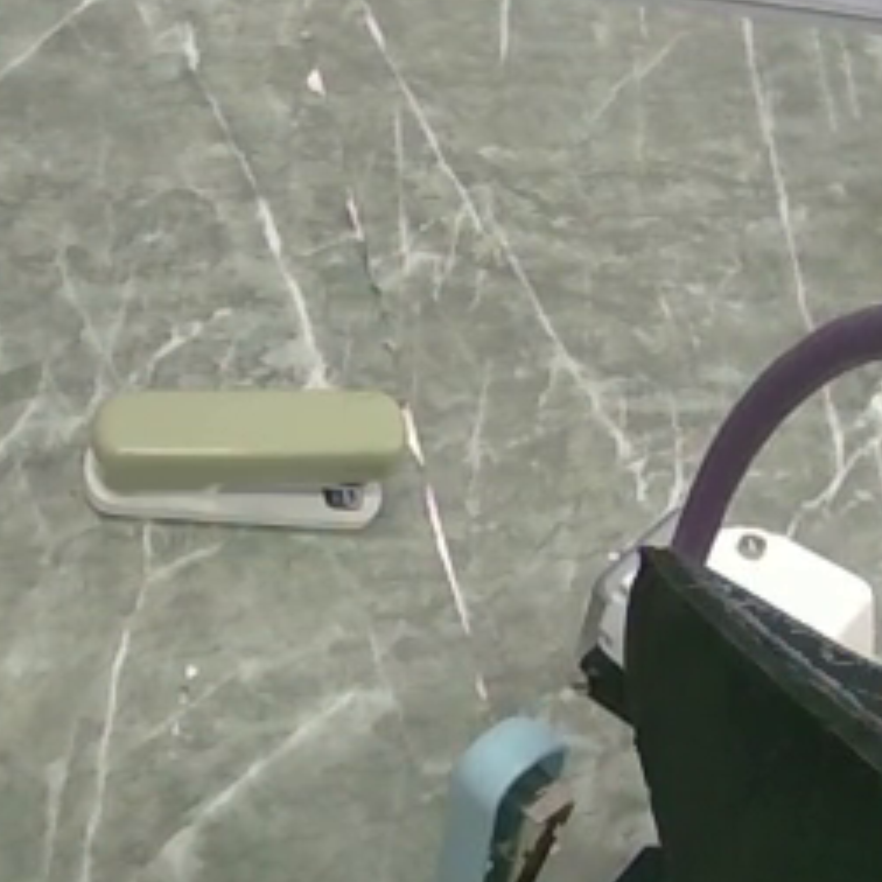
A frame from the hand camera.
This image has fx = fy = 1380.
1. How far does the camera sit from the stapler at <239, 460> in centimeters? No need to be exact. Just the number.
45
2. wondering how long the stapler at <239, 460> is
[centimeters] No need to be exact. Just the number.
10
